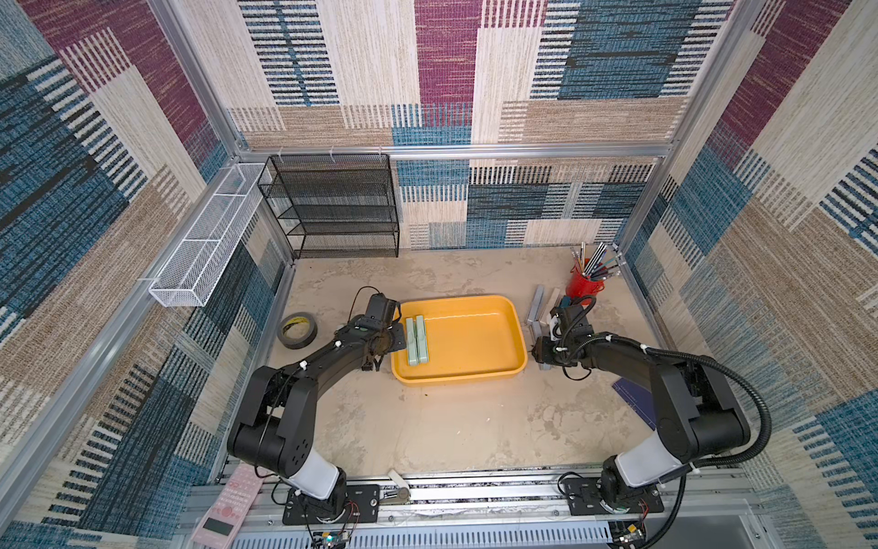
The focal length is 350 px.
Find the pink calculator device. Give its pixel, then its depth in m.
(227, 514), 0.730 m
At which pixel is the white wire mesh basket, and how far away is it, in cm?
(191, 273), 72.1 cm
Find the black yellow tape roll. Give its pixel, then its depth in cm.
(296, 331), 103.1 cm
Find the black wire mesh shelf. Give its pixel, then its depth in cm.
(324, 205), 111.0 cm
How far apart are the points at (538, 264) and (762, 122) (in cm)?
64.1
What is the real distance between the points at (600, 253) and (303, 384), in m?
0.891
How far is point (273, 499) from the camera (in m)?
0.733
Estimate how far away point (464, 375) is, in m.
0.902
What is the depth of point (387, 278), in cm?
116.9
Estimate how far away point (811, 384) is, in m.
0.629
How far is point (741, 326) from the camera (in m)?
0.776
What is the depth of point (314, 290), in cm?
113.3
